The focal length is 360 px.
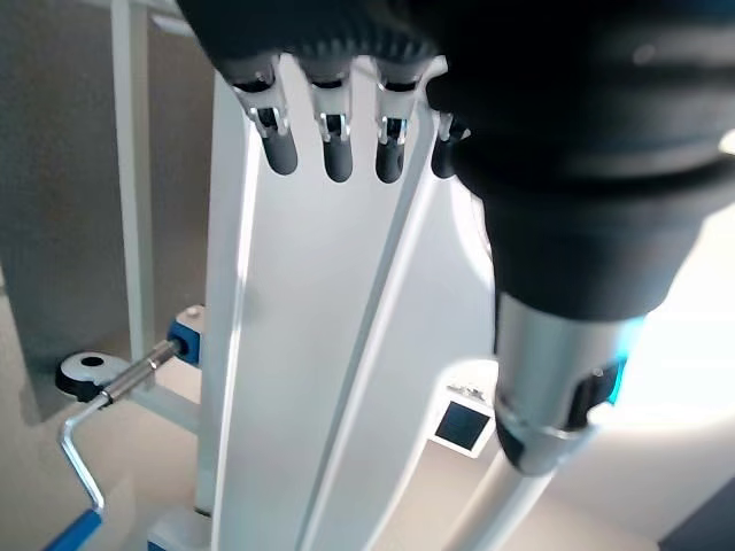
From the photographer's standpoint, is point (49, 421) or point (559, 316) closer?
point (559, 316)

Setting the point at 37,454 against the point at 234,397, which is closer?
the point at 234,397

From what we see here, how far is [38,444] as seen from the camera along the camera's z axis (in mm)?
614

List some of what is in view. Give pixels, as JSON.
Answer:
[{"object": "crank", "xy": [80, 460]}]

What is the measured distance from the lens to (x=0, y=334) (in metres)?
0.52

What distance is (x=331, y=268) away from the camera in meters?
0.26

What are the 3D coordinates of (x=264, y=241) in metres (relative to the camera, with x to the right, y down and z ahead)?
(-0.084, -0.041, 0.275)

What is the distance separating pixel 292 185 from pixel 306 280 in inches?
2.74

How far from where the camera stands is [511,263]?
0.216ft

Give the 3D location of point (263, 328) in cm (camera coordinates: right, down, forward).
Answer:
(-9.4, 2.8, 30.2)

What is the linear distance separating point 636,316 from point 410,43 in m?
0.06

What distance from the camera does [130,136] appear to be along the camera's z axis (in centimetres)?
45.6

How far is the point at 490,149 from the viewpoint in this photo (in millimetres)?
59

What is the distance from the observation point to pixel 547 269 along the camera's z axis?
0.200ft

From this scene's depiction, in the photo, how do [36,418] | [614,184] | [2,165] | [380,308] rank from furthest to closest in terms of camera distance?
[36,418], [2,165], [380,308], [614,184]

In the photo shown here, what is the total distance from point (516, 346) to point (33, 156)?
26.48 inches

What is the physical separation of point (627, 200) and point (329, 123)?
133mm

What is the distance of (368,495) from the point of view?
31.8cm
